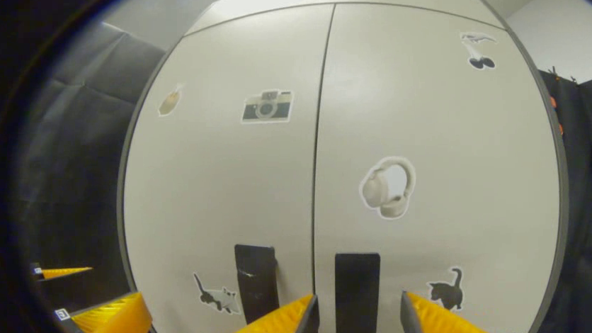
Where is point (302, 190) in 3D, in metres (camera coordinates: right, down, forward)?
(0.004, 0.018, 0.152)

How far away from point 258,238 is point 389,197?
0.317 ft

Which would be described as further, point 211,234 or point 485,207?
point 211,234

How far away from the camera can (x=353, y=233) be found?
13.6 cm

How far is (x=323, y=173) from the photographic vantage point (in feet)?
0.494

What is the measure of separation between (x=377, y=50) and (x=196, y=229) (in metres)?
0.227

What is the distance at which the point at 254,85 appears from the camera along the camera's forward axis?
0.190 meters

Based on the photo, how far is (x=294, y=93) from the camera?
0.574 ft

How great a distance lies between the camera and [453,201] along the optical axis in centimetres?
12.2

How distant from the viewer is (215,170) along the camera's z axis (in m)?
0.177

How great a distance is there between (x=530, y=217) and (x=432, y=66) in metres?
0.165

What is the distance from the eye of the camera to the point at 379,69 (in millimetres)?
162

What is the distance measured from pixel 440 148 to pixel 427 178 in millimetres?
27

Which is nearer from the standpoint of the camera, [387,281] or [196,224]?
[387,281]

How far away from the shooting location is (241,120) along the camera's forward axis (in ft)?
0.597

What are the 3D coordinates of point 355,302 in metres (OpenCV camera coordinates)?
(0.035, 0.104, 0.123)

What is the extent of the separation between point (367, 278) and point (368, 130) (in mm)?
115

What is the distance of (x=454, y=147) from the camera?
13.0 centimetres

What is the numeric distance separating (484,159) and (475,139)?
0.69 inches

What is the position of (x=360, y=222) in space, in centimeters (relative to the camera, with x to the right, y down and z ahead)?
(4.1, 4.1, 13.6)

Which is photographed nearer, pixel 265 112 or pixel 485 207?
pixel 485 207
